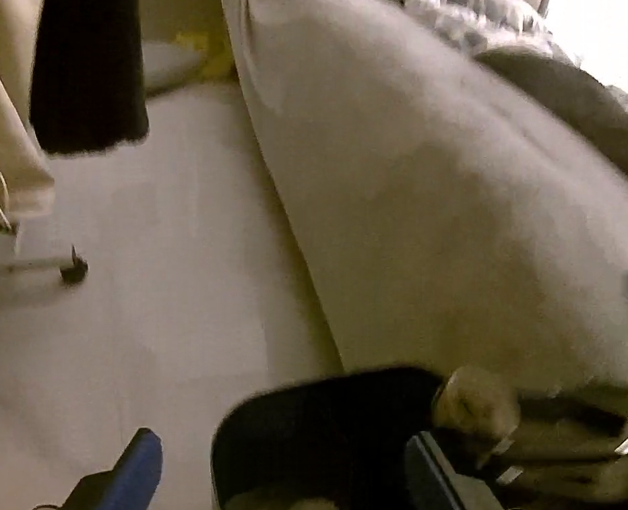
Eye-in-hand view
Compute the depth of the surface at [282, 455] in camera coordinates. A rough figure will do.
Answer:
Somewhere near 40 cm.
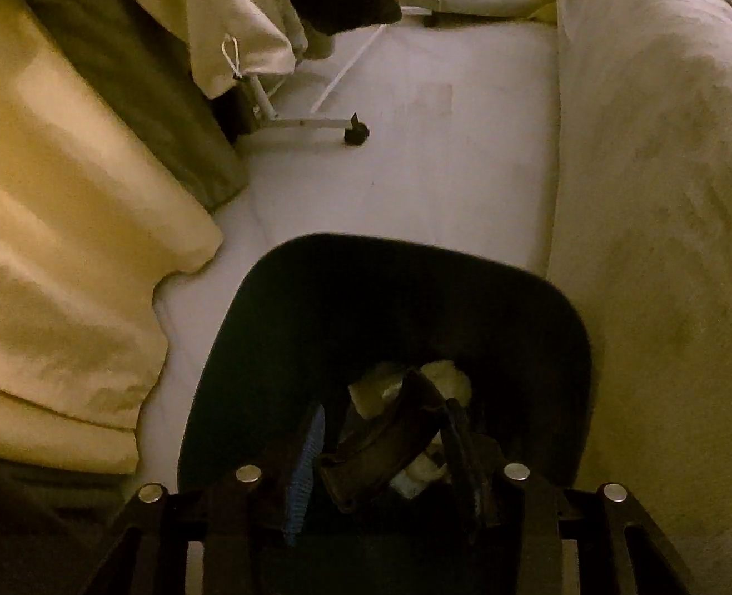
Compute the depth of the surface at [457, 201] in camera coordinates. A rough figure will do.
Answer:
Somewhere near 53 cm.
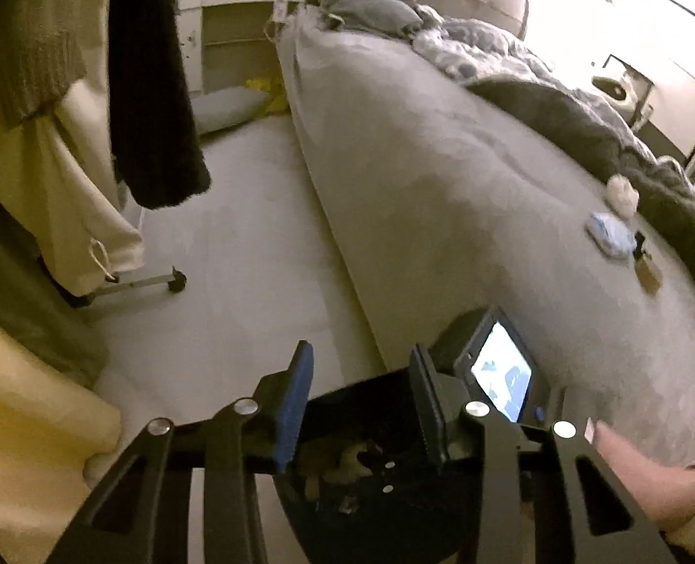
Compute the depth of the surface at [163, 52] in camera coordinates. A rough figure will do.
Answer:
Somewhere near 24 cm.
